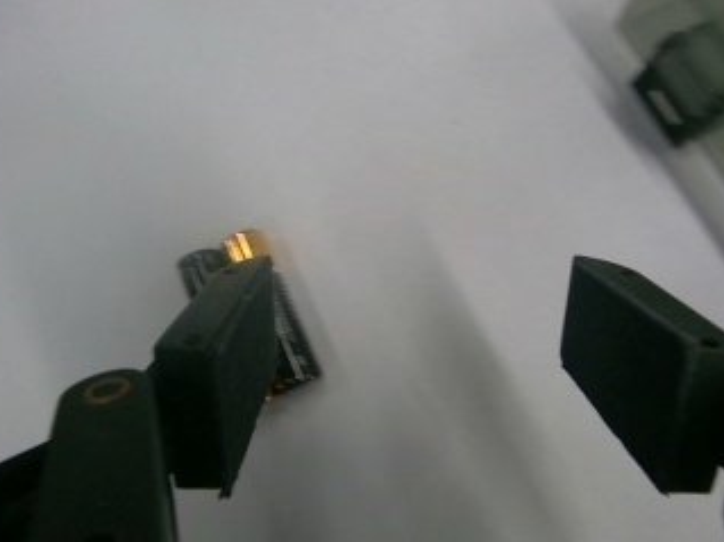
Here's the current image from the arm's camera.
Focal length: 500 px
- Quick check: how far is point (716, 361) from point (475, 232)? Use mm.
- 95 millimeters
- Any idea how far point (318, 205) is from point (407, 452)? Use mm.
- 81 millimeters
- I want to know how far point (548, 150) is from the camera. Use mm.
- 159 millimeters
